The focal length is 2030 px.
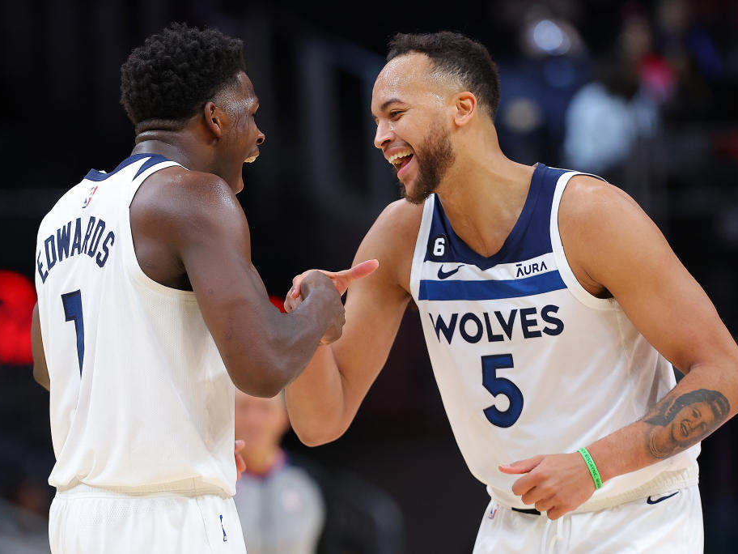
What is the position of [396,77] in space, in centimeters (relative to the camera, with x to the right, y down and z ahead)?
(9, -69, 698)

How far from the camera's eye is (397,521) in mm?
16563

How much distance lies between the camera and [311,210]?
58.4ft

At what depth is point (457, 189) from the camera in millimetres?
6989

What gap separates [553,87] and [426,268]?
32.5 ft

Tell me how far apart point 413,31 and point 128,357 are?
17.3 m

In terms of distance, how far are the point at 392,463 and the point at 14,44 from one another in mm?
6277

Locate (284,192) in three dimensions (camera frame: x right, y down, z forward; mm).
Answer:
(-748, -748, 17952)

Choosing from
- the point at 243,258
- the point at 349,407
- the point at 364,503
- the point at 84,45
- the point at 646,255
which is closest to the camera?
the point at 243,258

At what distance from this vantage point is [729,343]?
6174mm

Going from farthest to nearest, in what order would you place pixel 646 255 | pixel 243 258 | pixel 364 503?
pixel 364 503 > pixel 646 255 > pixel 243 258

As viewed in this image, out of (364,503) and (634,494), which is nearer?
(634,494)

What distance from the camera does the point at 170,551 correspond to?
17.2ft

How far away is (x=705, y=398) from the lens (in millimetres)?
6049

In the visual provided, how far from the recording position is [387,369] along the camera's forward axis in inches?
695

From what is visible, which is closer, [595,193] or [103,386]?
[103,386]

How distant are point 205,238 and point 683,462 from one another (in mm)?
2147

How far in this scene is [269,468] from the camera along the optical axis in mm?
11280

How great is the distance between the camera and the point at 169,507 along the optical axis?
535cm

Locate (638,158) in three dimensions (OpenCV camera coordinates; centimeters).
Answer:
(209, -92, 1572)

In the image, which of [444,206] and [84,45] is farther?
[84,45]

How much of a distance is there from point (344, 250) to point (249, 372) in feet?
41.7

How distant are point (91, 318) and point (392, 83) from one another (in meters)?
1.95
